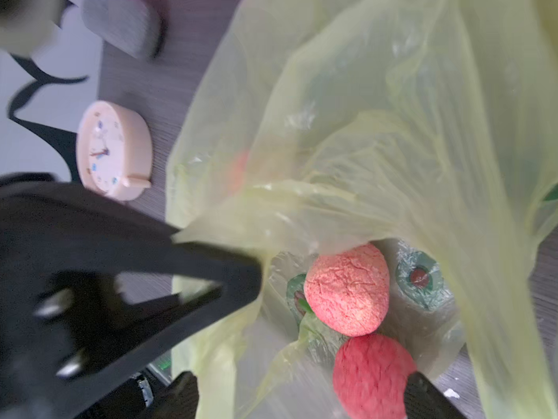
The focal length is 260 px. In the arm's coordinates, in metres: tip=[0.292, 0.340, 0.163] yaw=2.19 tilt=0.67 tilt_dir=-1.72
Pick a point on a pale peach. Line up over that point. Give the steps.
Pale peach: pixel (348, 290)
Where the gripper would land: (378, 314)
Offset right in the picture: about -0.017 m
Offset up in the picture: about 0.016 m
Picture right, in the arm's axes = (cos(yaw), sin(yaw)) = (cos(2.19), sin(2.19)) = (-0.580, 0.814)
Picture up, in the arm's axes = (-sin(yaw), cos(yaw)) = (-0.814, -0.580)
Move = offset right * picture right + offset up * picture up = -0.017 * (-0.580, 0.814) + 0.016 * (-0.814, -0.580) = (-0.003, -0.023) m
Goal = tip + move = (0.292, 0.340) + (-0.003, -0.023) = (0.289, 0.317) m
Length of the move = sqrt((-0.003)^2 + (-0.023)^2) = 0.023 m
Already lined up (within 0.02 m)? 0.023 >= 0.02, so no
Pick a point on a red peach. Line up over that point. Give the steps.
Red peach: pixel (371, 379)
Where the gripper would land: (378, 314)
Offset right in the picture: about -0.002 m
Offset up in the picture: about -0.037 m
Picture right, in the arm's axes = (cos(yaw), sin(yaw)) = (cos(2.19), sin(2.19)) = (-0.580, 0.814)
Picture up, in the arm's axes = (-sin(yaw), cos(yaw)) = (-0.814, -0.580)
Move = offset right * picture right + offset up * picture up = -0.002 * (-0.580, 0.814) + (-0.037) * (-0.814, -0.580) = (0.031, 0.020) m
Goal = tip + move = (0.292, 0.340) + (0.031, 0.020) = (0.323, 0.360) m
Length of the move = sqrt(0.031^2 + 0.020^2) = 0.037 m
Already lined up (within 0.02 m)? 0.037 >= 0.02, so no
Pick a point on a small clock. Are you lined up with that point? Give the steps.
Small clock: pixel (114, 151)
Where the gripper would land: (378, 314)
Offset right in the picture: about -0.351 m
Offset up in the picture: about 0.146 m
Picture right, in the arm's axes = (cos(yaw), sin(yaw)) = (cos(2.19), sin(2.19)) = (-0.580, 0.814)
Picture up, in the arm's axes = (-sin(yaw), cos(yaw)) = (-0.814, -0.580)
Move = offset right * picture right + offset up * picture up = -0.351 * (-0.580, 0.814) + 0.146 * (-0.814, -0.580) = (0.085, -0.370) m
Goal = tip + move = (0.292, 0.340) + (0.085, -0.370) = (0.377, -0.030) m
Length of the move = sqrt(0.085^2 + (-0.370)^2) = 0.380 m
Lined up (within 0.02 m)? 0.380 >= 0.02, so no
